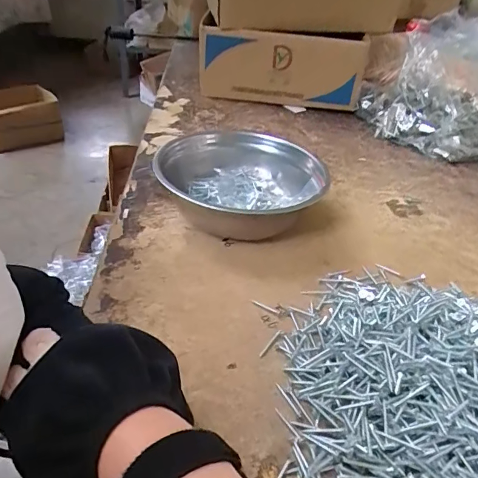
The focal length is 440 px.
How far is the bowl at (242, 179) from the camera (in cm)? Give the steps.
Edge pixels: (157, 179), (330, 179)
Actual size ≈ 22.1 cm
Size in the image = 330 - 157 = 173 px
Distance = focal length × actual size / size in the image = 440 × 22.1 / 173 = 56.2 cm
